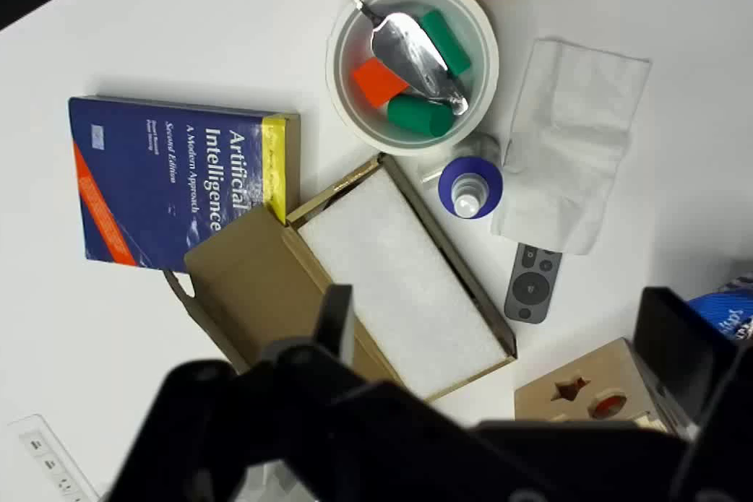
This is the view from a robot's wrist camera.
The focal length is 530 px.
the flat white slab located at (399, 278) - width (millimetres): 115
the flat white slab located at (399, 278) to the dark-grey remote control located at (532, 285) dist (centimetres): 14
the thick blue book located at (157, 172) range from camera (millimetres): 567
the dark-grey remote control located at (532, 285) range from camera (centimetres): 57
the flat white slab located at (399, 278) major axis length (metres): 0.24
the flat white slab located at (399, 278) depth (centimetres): 55
